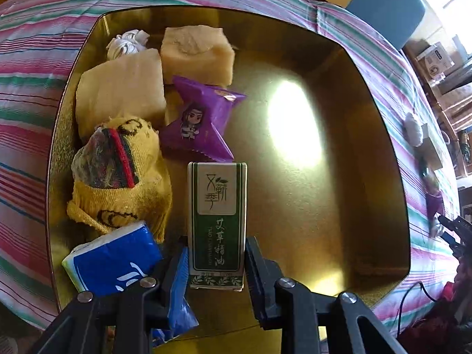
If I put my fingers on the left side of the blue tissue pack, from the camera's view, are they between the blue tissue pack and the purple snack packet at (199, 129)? no
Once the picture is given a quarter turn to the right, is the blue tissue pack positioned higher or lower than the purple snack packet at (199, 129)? higher
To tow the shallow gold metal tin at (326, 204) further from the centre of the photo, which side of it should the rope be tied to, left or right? right
